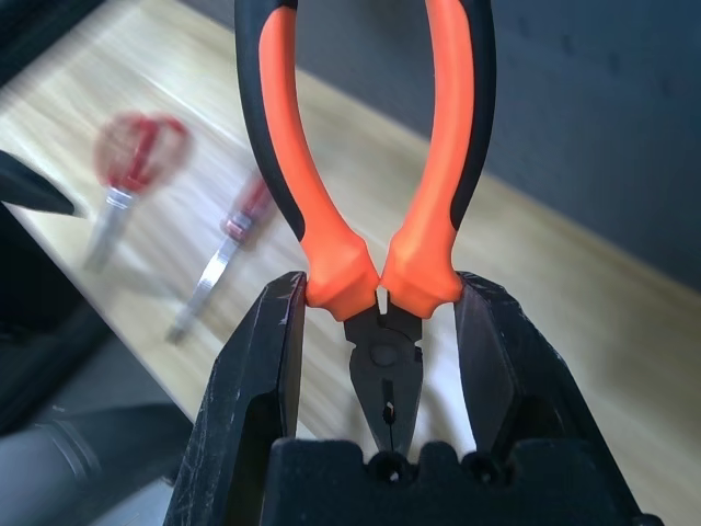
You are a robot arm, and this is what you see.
I'd like the distance from the camera to pixel 83,232. Measure in mm.
417

Checking: how far is pixel 215,61 from pixel 311,246 in mm?
461

Please give distance of pixel 225,104 from pixel 83,232. Measure in mm.
192

